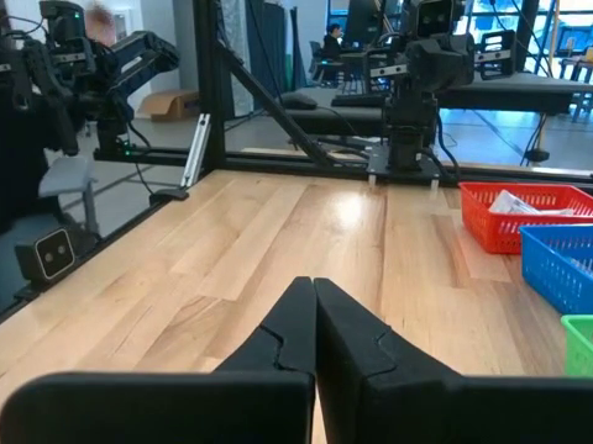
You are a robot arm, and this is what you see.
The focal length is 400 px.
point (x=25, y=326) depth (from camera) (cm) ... 34.7
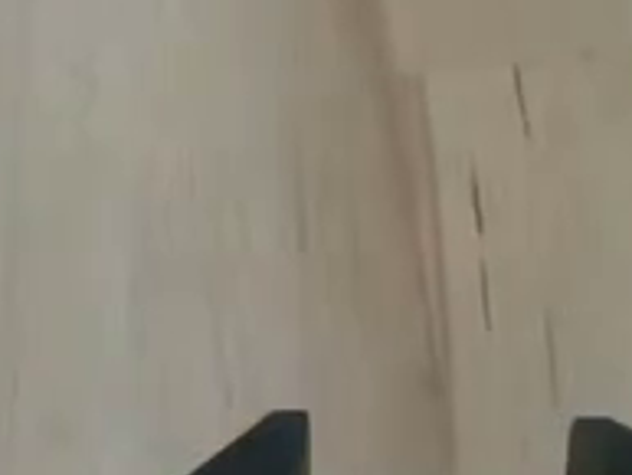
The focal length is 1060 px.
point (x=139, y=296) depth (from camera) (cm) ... 16.7
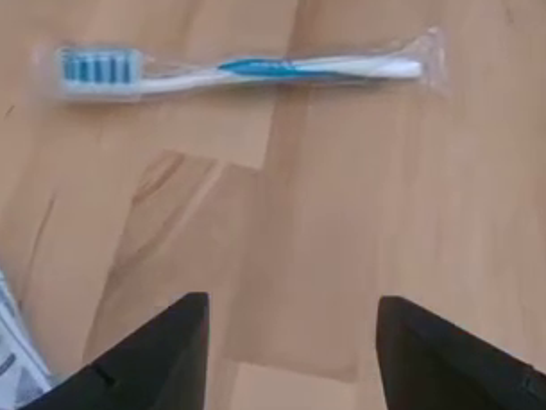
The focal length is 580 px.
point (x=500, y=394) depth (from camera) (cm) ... 6.8
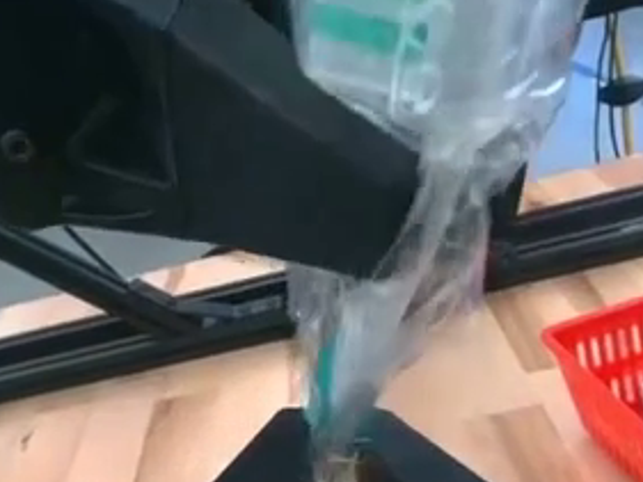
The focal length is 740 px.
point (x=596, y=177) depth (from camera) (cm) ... 64.3
